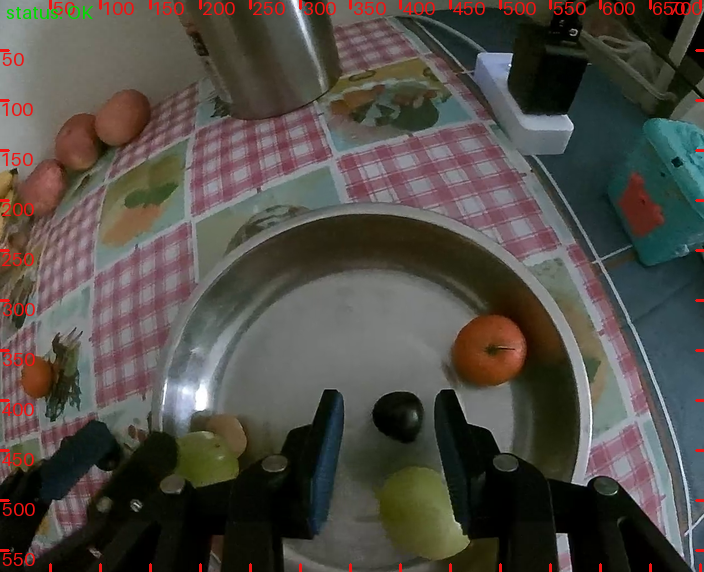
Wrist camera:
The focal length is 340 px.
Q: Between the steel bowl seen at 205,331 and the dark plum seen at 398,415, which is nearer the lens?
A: The dark plum.
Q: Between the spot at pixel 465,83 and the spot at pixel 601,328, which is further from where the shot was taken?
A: The spot at pixel 465,83.
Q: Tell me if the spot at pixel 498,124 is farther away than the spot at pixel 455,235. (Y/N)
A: Y.
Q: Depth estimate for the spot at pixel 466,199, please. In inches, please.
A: Around 8.5 inches.
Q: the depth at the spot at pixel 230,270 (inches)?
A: Around 7.4 inches.
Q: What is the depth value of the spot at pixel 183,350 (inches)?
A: Around 7.1 inches.
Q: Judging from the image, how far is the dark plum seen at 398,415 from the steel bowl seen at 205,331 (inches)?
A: Around 4.8 inches.
